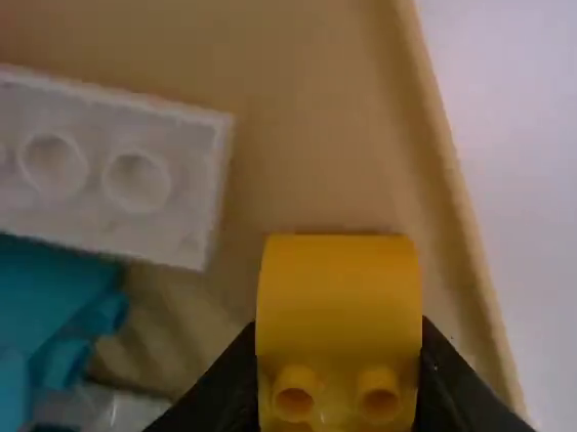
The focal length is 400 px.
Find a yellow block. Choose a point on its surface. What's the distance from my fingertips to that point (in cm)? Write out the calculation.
Where the fingertips would meet: at (338, 340), depth ≈ 9.5 cm
Yellow block: at (340, 296), depth ≈ 7.6 cm
Ahead = object depth − fingertip depth = 7.6 − 9.5 = -1.9 cm
Right of the fingertips ≈ 0.0 cm
Down from the fingertips ≈ -1.5 cm
Straight-line distance = √(ahead² + right² + down²) = √((-1.9)² + 0.0² + (-1.5)²) = 2.4 cm
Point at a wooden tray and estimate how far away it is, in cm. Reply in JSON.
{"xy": [292, 38], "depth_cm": 8.2}
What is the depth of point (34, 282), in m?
0.081
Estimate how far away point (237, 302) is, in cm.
10.2
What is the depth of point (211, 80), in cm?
8.5
